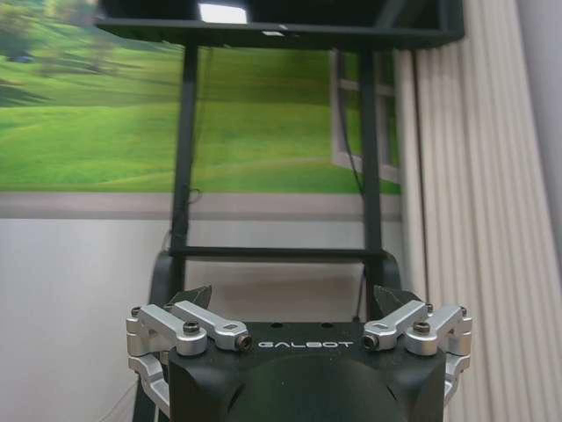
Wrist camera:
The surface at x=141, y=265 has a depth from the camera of 40.4 inches.
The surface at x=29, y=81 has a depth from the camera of 44.6 inches.
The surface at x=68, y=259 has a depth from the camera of 40.6 inches.
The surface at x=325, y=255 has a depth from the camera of 29.1 inches.
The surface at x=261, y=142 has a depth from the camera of 42.9 inches.
